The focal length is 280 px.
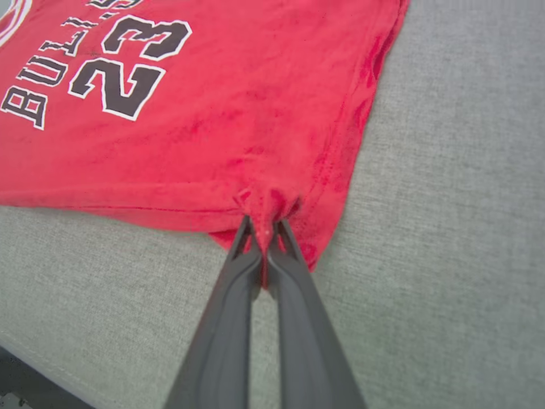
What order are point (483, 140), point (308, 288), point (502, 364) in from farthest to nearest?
1. point (483, 140)
2. point (502, 364)
3. point (308, 288)

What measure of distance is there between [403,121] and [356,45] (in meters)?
0.061

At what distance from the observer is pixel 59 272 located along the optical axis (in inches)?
6.59

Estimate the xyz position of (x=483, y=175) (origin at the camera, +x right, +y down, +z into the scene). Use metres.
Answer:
(0.105, -0.014, 0.140)

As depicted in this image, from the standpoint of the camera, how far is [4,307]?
0.558 ft

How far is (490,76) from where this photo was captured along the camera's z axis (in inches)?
6.26

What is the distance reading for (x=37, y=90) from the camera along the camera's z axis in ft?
0.721

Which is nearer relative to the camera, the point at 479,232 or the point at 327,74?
the point at 479,232

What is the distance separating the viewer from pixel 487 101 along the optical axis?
153 millimetres

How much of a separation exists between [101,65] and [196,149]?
0.418ft

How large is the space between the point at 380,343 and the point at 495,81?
0.157 m

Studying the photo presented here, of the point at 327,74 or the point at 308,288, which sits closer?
the point at 308,288

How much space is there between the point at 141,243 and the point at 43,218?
0.083 metres

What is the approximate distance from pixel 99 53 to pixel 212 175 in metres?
0.164

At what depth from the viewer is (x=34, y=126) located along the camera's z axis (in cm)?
20.5

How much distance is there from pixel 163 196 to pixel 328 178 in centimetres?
9.4

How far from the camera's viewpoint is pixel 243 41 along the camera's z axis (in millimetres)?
191

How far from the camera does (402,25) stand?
0.182 metres

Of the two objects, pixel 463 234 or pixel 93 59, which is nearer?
pixel 463 234

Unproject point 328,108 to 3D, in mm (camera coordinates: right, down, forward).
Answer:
(33, -56, 162)

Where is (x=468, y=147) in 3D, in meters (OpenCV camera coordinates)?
(0.102, -0.030, 0.146)

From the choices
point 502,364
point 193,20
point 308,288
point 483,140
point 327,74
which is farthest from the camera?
point 193,20

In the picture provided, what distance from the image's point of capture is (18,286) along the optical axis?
171mm
